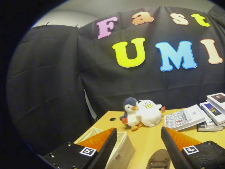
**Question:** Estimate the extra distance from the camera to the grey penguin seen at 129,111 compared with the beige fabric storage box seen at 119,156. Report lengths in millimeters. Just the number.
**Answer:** 311

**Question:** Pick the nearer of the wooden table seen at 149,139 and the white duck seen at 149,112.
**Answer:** wooden table

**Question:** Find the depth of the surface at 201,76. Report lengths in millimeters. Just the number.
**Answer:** 517

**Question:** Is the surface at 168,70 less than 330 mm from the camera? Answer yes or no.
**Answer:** no

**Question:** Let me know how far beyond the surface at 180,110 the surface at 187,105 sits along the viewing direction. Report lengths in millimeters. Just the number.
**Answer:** 85

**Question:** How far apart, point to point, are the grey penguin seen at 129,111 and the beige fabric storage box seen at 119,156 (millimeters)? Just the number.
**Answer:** 339

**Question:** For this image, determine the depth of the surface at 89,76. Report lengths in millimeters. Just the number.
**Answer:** 1096

